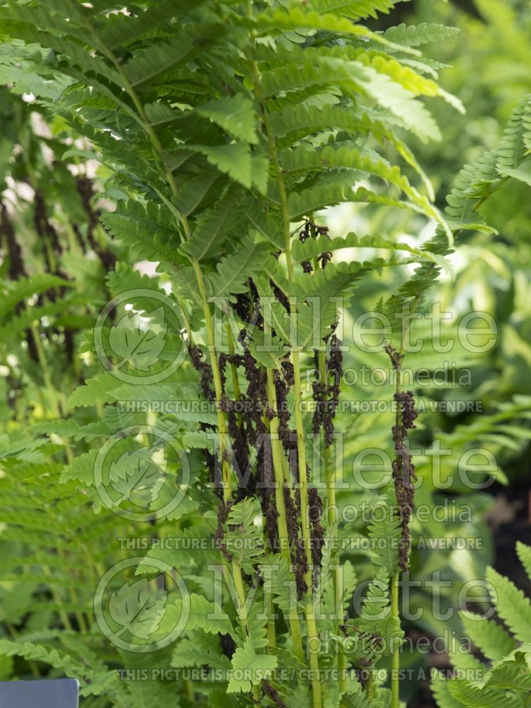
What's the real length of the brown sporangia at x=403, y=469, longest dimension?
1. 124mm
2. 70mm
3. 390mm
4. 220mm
1
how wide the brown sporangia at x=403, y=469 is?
14mm
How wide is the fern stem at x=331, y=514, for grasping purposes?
5mm
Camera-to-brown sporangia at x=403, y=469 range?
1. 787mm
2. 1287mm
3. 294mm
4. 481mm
1
